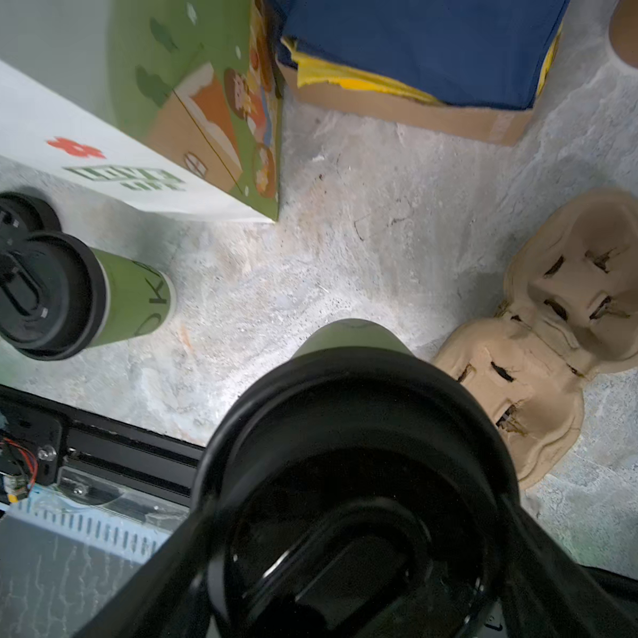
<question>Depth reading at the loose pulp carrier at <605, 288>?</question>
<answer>About 0.283 m</answer>
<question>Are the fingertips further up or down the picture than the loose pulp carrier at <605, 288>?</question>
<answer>Down</answer>
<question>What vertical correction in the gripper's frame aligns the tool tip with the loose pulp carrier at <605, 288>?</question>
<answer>Down: 0.023 m</answer>
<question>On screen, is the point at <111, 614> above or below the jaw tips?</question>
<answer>Below</answer>
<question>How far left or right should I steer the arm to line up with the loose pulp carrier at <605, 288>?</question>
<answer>Right: 0.199 m</answer>
